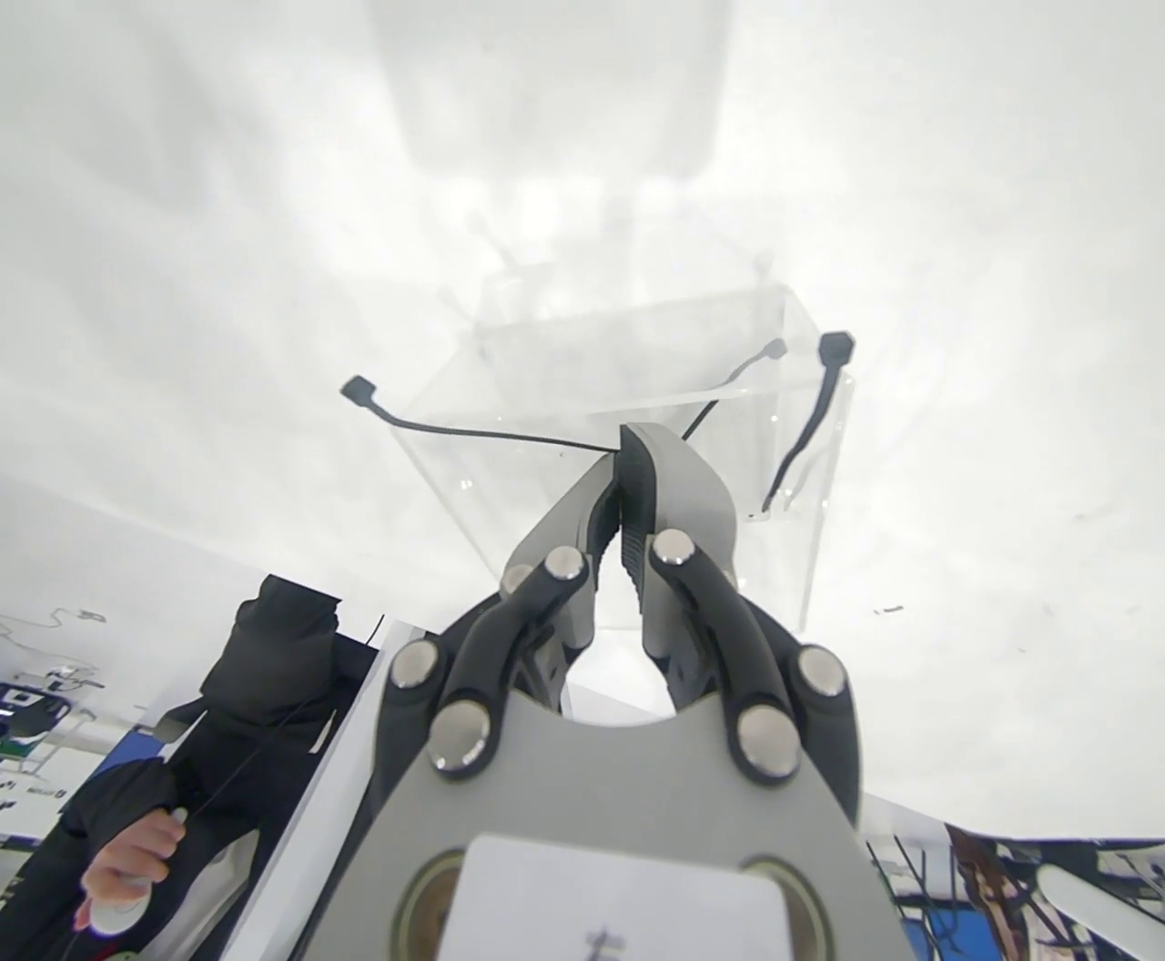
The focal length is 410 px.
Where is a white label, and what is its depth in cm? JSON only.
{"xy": [619, 920], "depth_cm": 4.3}
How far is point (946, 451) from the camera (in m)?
0.128
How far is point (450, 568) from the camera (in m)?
0.203
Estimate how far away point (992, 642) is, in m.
0.194
